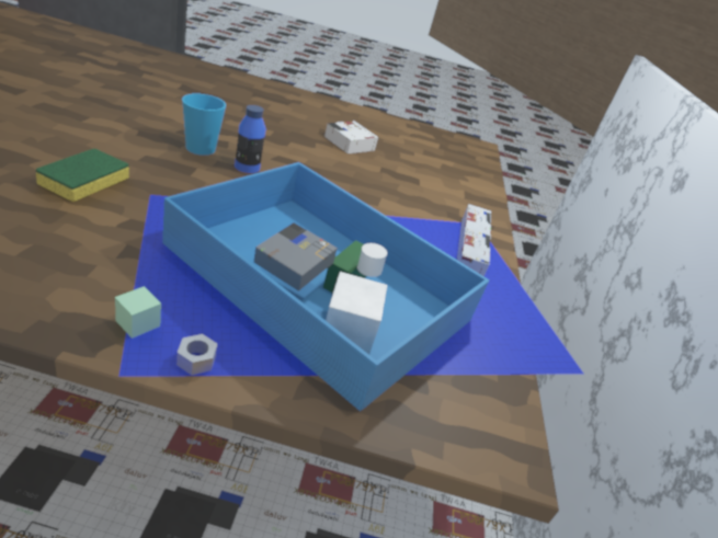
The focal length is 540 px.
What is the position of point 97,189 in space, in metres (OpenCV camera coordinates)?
(-0.407, -0.124, 0.827)

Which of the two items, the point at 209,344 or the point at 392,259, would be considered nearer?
the point at 209,344

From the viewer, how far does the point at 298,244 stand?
0.708 m

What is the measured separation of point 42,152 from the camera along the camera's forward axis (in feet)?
2.906

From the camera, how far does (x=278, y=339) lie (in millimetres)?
663

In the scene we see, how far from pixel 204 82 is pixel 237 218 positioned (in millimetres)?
627

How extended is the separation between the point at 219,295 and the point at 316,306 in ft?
0.422

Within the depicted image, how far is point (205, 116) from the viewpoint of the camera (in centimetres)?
95.7

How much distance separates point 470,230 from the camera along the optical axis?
93.8 cm

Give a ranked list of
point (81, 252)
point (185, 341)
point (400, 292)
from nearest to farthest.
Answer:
point (185, 341) → point (81, 252) → point (400, 292)

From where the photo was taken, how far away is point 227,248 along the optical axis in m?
0.670

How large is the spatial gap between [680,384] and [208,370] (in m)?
0.670

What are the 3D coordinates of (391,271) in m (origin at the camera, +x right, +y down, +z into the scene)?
(0.051, 0.003, 0.842)

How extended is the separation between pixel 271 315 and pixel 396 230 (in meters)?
0.258

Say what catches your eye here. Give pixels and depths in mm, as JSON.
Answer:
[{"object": "bottle", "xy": [250, 140], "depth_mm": 959}, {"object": "cup", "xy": [202, 122], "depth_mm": 963}, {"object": "nut", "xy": [193, 361], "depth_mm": 583}, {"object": "block", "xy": [137, 311], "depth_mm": 601}]

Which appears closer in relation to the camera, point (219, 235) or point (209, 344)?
point (209, 344)

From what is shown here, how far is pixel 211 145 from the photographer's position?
1.005 m

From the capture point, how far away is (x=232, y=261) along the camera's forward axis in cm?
67.2
